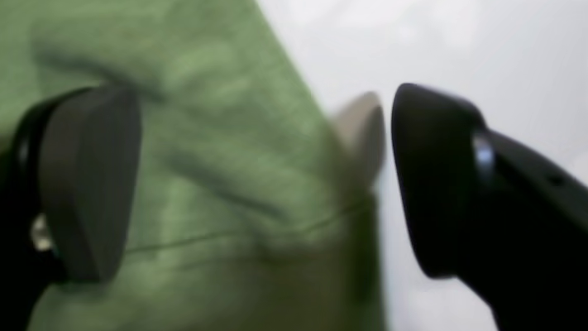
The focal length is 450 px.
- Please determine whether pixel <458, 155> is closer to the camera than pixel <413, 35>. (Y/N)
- Y
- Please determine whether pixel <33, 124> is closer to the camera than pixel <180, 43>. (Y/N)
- Y
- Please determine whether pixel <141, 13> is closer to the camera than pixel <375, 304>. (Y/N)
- Y
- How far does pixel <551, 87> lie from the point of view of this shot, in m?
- Roughly 0.135 meters.
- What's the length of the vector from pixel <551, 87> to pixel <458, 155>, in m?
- About 0.073 meters, straight-line.
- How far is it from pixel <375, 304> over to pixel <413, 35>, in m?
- Estimated: 0.091 meters.
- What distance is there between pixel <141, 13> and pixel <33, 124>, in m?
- Close to 0.048 meters.
